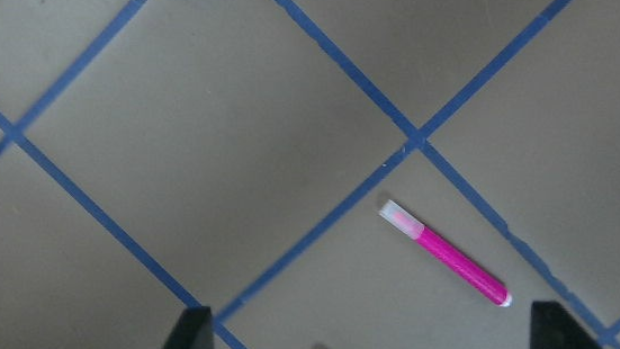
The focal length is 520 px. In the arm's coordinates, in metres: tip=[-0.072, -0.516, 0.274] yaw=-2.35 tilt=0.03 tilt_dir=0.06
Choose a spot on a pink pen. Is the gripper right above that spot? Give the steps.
Pink pen: pixel (433, 244)
Where the gripper would land: (353, 167)
Gap right in the picture ≈ 0.064 m
Gap up in the picture ≈ -0.063 m
Picture right, in the arm's axes = (cos(yaw), sin(yaw)) = (cos(-2.35), sin(-2.35)) = (-0.703, -0.711)
Picture up, in the arm's axes = (-sin(yaw), cos(yaw)) = (0.711, -0.703)
Move = gap right × picture right + gap up × picture up = 0.064 × (-0.703, -0.711) + (-0.063) × (0.711, -0.703) = (-0.090, -0.001) m
Target = tip + move = (-0.072, -0.516) + (-0.090, -0.001) = (-0.162, -0.517) m
Length of the move = √((-0.090)² + (-0.001)²) = 0.090 m
Lined up (within 0.02 m)? 0.090 ≥ 0.02, so no
